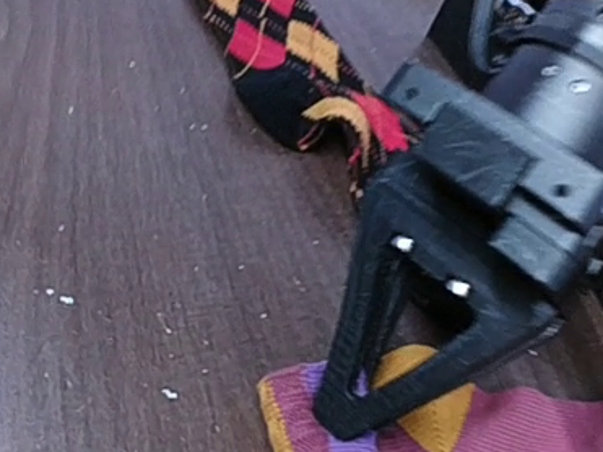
Query: Please report the distance between the lens and the spot at pixel 39,77.
Result: Approximately 24.8 centimeters.
Query: At what distance from the camera does the spot at pixel 43,213 appear?
Result: Approximately 20.1 centimeters.
Query: How far back from the lens is the spot at pixel 96,152?
Result: Approximately 22.9 centimeters.
Query: farther from camera: the spot at pixel 161,405 than the spot at pixel 13,101?
Result: Nope.
Query: Is the spot at pixel 550,374 in excess of 49 centimeters from the lens?
Result: Nope.
